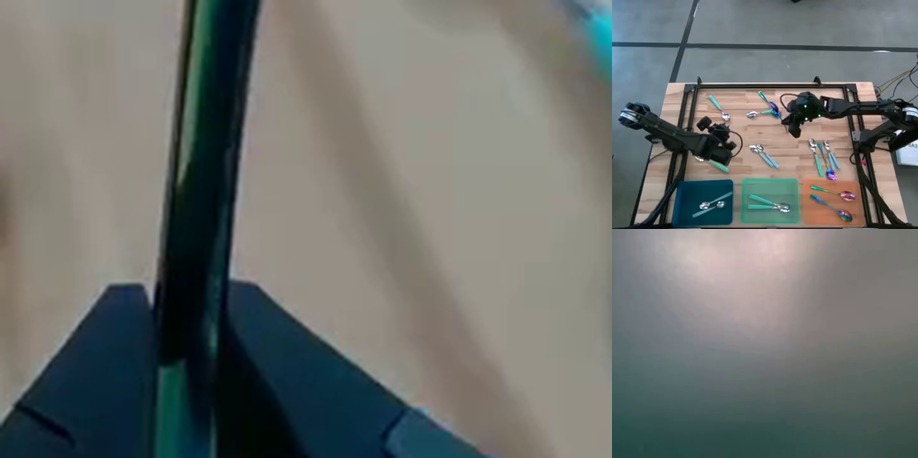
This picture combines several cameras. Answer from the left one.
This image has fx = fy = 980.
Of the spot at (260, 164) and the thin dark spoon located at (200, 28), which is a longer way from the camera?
spot at (260, 164)
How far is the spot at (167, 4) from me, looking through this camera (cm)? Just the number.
31.6
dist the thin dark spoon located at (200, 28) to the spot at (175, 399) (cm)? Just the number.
3.6
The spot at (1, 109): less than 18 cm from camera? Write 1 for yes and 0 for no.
0
